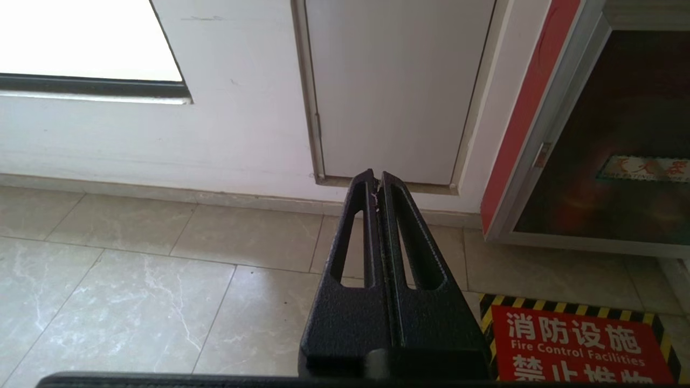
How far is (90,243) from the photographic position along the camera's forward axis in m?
1.466

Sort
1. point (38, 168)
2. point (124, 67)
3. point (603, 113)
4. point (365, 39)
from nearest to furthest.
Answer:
point (603, 113)
point (365, 39)
point (124, 67)
point (38, 168)

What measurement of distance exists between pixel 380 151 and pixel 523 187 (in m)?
0.487

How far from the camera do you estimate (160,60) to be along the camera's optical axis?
3.839 ft

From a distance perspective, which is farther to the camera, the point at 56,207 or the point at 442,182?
the point at 56,207

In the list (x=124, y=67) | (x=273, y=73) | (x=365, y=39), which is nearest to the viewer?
(x=365, y=39)

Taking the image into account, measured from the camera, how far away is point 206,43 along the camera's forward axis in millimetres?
1030

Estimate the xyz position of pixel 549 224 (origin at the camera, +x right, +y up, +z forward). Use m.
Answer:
(0.662, -0.093, 1.109)

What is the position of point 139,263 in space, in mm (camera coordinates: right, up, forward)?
(-815, -269, 1389)

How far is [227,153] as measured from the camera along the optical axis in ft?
4.428

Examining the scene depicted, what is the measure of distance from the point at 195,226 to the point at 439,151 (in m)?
1.050

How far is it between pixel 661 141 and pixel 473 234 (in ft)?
2.233

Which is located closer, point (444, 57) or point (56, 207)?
point (444, 57)

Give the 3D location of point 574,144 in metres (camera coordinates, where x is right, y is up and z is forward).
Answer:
(0.592, 0.132, 0.881)

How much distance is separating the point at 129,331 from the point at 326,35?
1185 millimetres

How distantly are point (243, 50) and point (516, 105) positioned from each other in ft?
2.658

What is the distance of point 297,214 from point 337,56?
0.719 meters

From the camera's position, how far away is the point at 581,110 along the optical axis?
0.814 metres

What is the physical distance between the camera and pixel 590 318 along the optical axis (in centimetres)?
115.4

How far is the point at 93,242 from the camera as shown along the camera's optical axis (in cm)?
146.5

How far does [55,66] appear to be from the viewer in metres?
1.256

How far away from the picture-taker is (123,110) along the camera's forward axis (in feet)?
4.163
